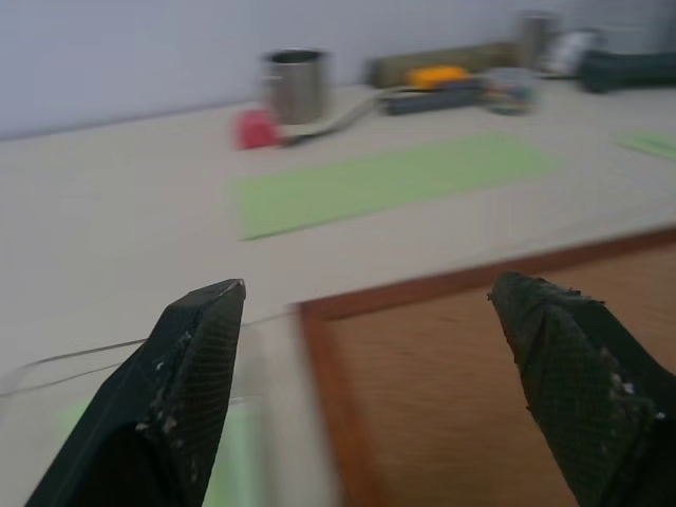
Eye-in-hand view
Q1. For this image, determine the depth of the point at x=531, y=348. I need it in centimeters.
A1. The point at x=531, y=348 sits about 8.3 cm away.

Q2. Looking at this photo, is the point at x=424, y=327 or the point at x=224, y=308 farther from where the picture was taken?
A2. I think the point at x=424, y=327.

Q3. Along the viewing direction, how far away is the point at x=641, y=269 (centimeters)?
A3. Estimated at 26.1 cm.

